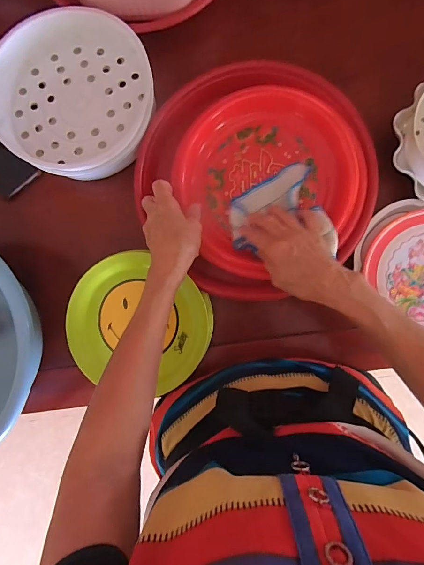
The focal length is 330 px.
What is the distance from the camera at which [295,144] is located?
18.39 inches

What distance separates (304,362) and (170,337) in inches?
7.14

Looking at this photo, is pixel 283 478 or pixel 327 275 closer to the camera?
pixel 283 478

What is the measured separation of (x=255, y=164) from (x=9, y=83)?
1.199 ft

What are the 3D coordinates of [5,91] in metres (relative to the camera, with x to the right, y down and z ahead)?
(-0.288, -0.267, 0.469)

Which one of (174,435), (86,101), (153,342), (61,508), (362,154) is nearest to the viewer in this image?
(61,508)

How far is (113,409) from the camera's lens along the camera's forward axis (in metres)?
0.31

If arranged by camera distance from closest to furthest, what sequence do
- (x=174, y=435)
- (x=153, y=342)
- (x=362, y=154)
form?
(x=153, y=342) < (x=174, y=435) < (x=362, y=154)

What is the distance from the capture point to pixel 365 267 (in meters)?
0.44

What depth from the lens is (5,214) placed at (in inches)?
22.69

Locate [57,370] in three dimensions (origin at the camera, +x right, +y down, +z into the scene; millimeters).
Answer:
(-322, 184, 689)

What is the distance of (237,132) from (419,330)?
13.57 inches

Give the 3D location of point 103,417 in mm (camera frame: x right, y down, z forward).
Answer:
(-100, 124, 304)

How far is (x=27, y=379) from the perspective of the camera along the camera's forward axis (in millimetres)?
403

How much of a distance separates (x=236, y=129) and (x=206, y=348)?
312 mm

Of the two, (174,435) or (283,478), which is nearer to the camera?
(283,478)

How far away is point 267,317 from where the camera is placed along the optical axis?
986 mm

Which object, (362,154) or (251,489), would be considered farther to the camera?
(362,154)

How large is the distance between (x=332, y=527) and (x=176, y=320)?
31.0 cm

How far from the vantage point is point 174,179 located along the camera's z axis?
46.1 centimetres

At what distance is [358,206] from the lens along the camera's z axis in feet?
1.46

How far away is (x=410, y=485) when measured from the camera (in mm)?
255

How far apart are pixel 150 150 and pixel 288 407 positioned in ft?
1.25
